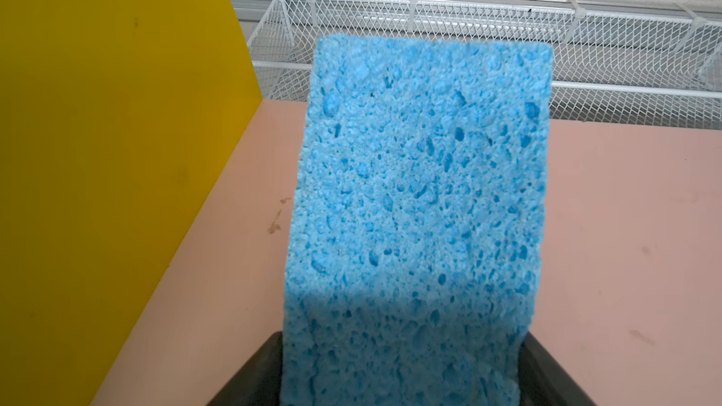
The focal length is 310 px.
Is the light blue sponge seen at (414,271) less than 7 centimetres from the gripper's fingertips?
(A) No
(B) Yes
(B)

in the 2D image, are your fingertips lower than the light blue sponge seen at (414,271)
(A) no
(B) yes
(B)

